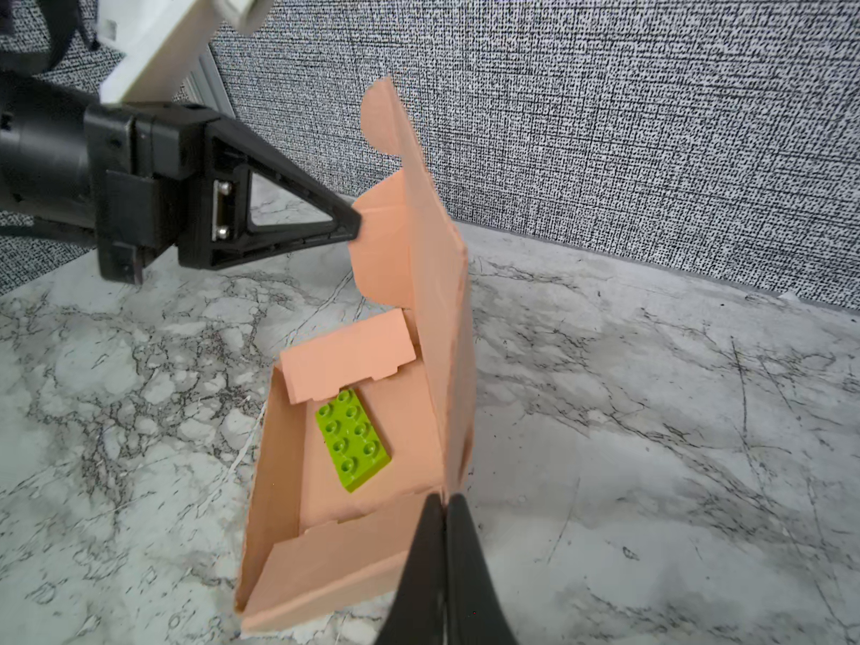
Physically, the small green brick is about 0.058 m in length.
